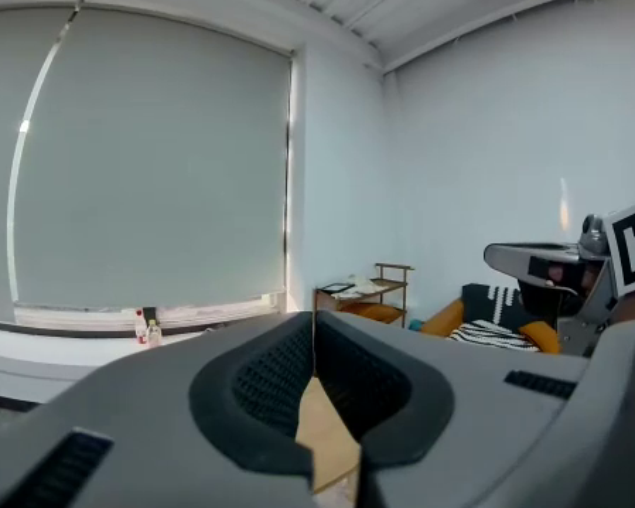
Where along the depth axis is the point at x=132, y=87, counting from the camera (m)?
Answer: Roughly 0.86 meters.
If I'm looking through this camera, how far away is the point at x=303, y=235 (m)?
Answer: Close to 1.52 meters.
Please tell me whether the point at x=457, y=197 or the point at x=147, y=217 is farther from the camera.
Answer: The point at x=457, y=197 is farther.
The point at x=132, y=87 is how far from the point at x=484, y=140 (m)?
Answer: roughly 2.75 meters
